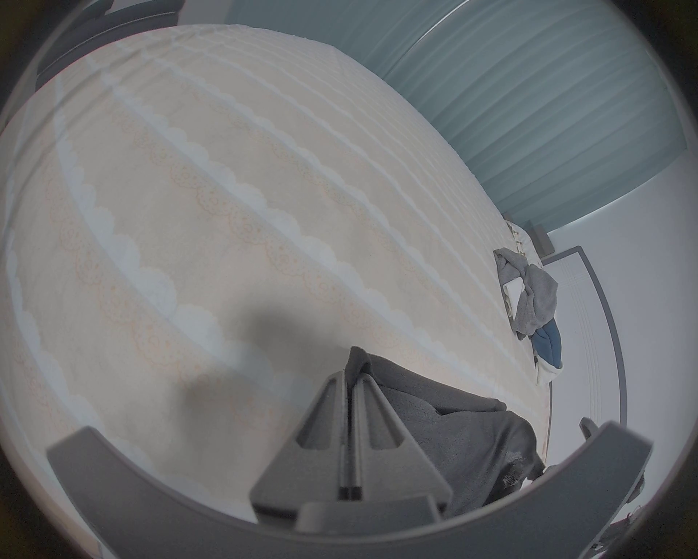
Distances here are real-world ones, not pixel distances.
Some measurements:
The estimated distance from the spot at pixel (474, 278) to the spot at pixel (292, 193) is 289 mm.
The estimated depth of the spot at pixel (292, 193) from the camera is 127 mm.
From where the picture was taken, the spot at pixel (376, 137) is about 250 mm away.
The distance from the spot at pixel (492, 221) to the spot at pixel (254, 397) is 860 mm.
